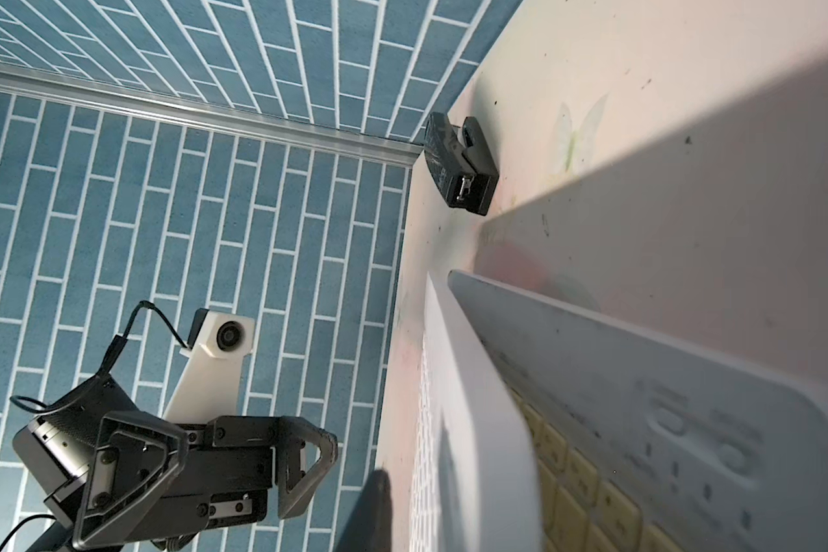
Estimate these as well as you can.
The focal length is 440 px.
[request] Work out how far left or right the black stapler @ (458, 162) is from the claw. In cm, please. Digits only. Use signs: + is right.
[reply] 2.4
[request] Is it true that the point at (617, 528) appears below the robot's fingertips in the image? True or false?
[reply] true
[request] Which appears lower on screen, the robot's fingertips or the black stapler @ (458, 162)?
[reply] the robot's fingertips
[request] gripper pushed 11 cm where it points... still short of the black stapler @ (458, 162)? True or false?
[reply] true
